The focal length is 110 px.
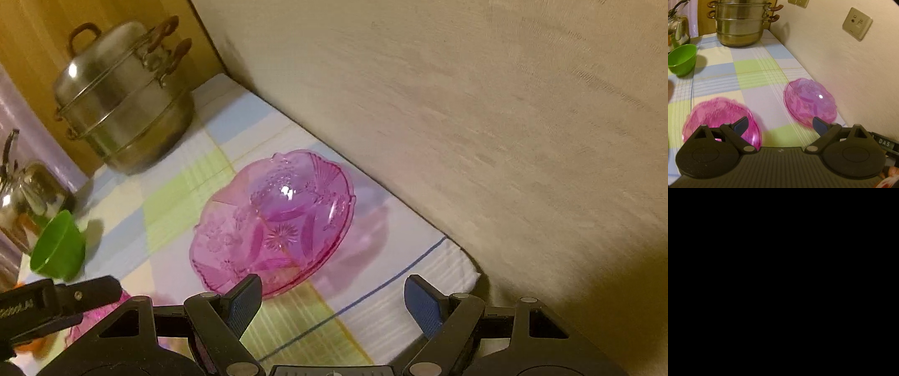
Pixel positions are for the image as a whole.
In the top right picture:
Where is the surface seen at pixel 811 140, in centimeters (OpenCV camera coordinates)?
(8.4, 13.3, 27.2)

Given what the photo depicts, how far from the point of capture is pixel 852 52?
10.71 inches

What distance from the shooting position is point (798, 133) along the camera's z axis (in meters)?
0.276

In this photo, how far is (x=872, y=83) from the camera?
23.5cm

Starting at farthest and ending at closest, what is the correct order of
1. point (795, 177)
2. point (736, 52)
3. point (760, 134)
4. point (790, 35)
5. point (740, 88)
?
point (790, 35) → point (736, 52) → point (740, 88) → point (760, 134) → point (795, 177)

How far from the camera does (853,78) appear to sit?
29.3cm

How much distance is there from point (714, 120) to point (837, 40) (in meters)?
0.447

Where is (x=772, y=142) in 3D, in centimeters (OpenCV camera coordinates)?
(-2.2, 12.3, 24.4)

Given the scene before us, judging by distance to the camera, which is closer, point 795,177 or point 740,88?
point 795,177

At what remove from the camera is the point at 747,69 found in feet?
1.259

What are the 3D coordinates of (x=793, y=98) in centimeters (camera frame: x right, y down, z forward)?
(3.9, 2.0, 34.2)

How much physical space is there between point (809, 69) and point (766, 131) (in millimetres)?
329

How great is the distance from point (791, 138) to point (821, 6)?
1.575 feet

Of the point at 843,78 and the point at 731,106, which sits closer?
the point at 731,106

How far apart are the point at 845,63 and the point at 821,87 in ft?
0.396

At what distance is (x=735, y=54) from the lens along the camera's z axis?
42.3 centimetres

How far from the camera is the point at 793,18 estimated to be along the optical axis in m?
0.466

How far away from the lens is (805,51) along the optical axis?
46.0 cm

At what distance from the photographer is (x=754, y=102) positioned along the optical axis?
0.305 metres

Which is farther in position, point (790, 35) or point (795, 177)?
point (790, 35)

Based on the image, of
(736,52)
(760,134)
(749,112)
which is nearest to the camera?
(760,134)

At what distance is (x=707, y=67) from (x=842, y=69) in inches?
19.49

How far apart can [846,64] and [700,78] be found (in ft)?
1.650
